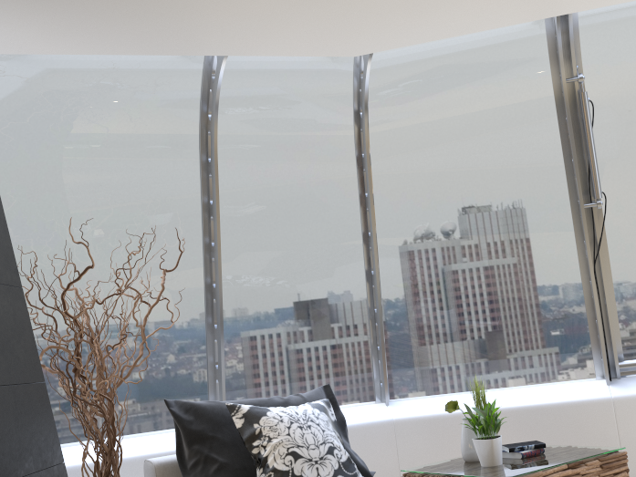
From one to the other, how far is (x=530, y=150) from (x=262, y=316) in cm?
232

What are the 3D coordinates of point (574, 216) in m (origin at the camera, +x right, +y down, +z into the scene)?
(1.86, -0.16, 5.79)

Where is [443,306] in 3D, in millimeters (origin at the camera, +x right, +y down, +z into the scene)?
(968, 526, 6184)

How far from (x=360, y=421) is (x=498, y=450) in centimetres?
155

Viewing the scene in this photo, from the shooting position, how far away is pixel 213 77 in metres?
5.47

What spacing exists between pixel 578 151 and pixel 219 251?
2646 mm

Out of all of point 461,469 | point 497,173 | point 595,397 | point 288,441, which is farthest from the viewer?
point 497,173

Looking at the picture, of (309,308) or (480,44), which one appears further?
(309,308)

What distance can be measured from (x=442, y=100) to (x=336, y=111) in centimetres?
78

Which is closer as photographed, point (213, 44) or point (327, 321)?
point (213, 44)

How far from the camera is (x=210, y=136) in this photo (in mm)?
5722

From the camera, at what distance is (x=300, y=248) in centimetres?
609

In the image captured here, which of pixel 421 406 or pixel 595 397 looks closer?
pixel 595 397

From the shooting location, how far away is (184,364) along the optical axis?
5948 mm

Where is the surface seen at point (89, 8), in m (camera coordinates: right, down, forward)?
(-1.10, -1.11, 3.95)

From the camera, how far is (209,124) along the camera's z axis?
5646mm

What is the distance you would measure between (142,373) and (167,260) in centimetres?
83

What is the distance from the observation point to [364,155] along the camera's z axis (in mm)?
5947

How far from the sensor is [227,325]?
6.00 metres

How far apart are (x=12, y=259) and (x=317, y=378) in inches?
119

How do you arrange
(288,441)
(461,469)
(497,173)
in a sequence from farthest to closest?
(497,173) → (461,469) → (288,441)

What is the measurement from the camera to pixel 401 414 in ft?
19.4

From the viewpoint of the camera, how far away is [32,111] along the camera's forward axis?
5386 millimetres
